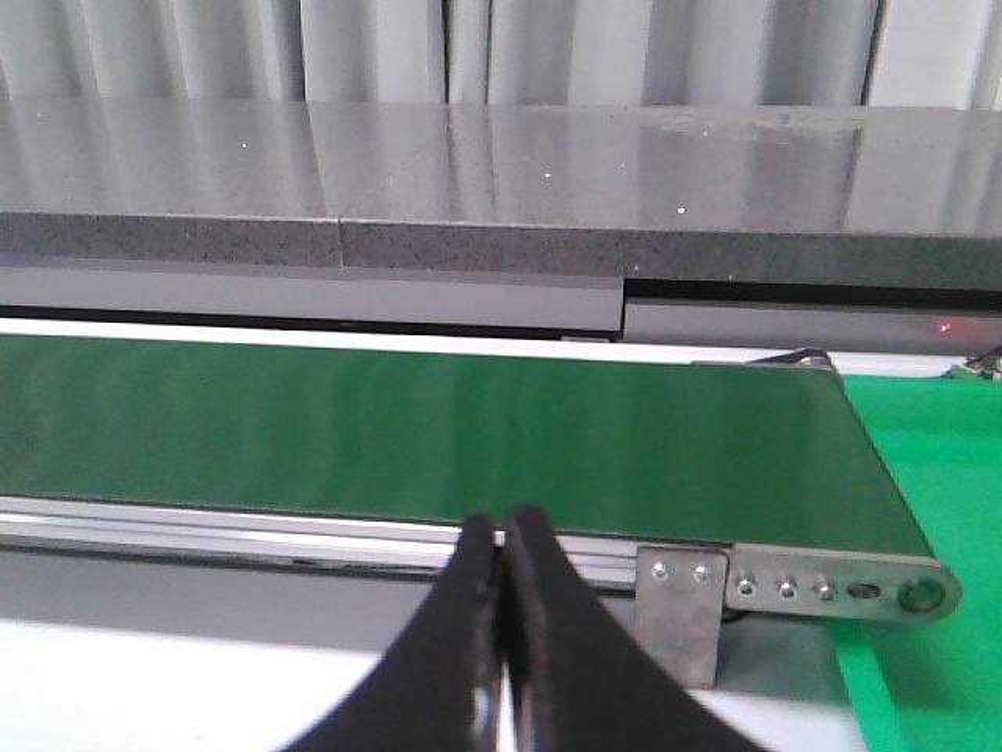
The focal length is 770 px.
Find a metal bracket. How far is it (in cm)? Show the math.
Location: (680, 580)
Opposite edges: (636, 616), (720, 618)
Apparent size = √((720 − 636)² + (618 − 616)²) = 84 px
Physical size ≈ 3.2 cm
Depth = focal length × physical size ÷ apparent size = 770 × 3.2 ÷ 84 = 29.3 cm
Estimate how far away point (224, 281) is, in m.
0.64
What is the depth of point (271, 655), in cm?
34.0
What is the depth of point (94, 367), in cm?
43.3
